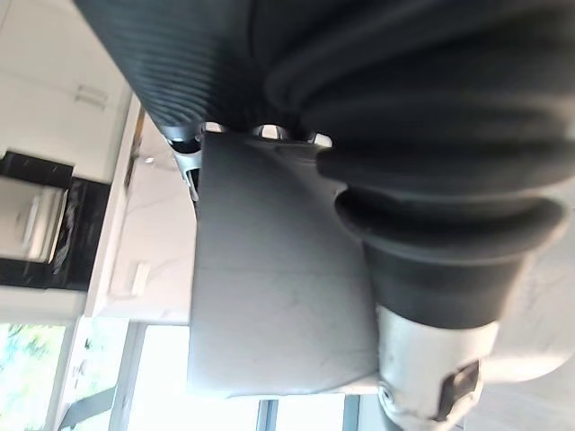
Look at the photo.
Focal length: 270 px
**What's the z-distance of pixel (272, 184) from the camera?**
8.3 cm

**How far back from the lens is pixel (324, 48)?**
5.1 cm

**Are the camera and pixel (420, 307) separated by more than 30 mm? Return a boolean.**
true

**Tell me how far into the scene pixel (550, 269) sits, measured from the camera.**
9.6 cm

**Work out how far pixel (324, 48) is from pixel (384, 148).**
2.2 cm

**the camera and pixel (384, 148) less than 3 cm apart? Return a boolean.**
false

